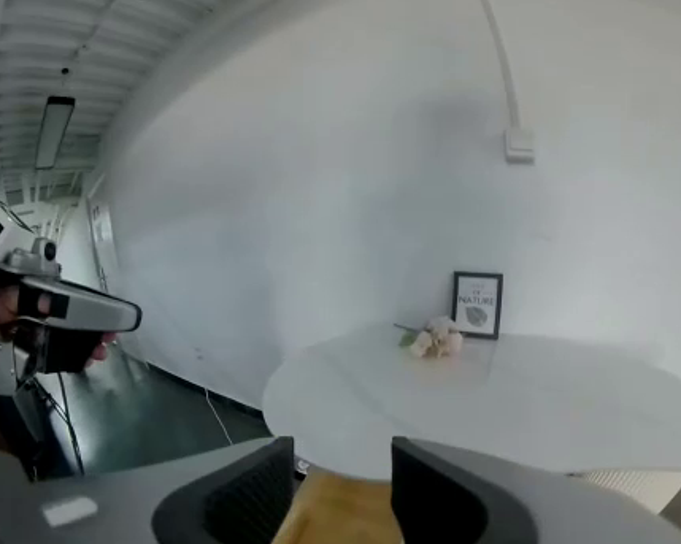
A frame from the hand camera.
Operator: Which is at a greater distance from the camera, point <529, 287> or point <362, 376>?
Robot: Point <529, 287> is more distant.
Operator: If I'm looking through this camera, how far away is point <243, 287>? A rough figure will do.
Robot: 116cm.
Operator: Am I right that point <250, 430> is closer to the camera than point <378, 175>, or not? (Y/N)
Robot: N.
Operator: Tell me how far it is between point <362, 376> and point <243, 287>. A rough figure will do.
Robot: About 84cm.
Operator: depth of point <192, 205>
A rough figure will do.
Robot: Roughly 125cm from the viewpoint.
